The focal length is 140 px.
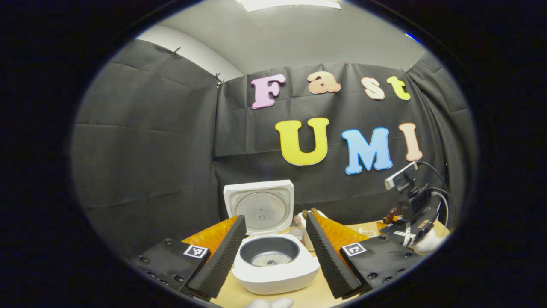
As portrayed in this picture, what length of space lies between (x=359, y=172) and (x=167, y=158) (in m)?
1.233

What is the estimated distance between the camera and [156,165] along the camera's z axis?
1.898ft

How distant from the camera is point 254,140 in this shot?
0.982 metres

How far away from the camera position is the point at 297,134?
2.908ft

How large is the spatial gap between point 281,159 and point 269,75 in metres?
0.852

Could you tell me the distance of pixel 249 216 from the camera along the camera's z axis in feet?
1.589

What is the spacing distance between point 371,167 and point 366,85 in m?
0.739

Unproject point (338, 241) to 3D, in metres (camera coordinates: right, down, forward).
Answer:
(0.051, 0.077, 0.078)

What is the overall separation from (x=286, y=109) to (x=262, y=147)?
35.8 cm

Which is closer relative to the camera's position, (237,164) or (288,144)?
(288,144)

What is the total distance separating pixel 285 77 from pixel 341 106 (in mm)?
533

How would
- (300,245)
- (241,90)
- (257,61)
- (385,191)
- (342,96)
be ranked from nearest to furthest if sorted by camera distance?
1. (300,245)
2. (385,191)
3. (342,96)
4. (241,90)
5. (257,61)

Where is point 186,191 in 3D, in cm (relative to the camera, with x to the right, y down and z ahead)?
(-58.5, 27.1, 75.1)

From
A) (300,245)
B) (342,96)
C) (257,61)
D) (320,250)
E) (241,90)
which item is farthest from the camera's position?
(257,61)

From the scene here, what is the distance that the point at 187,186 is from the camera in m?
0.766

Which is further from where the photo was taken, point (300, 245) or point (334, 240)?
point (300, 245)

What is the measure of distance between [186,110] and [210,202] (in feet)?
2.697

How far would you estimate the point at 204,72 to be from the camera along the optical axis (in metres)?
0.965

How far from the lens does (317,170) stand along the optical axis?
85.1 centimetres

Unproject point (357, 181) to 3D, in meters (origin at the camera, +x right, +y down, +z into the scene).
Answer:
(0.554, 0.194, 0.767)

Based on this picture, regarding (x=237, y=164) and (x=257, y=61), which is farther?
(x=257, y=61)

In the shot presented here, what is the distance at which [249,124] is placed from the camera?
39.61 inches

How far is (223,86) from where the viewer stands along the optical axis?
114.3 cm
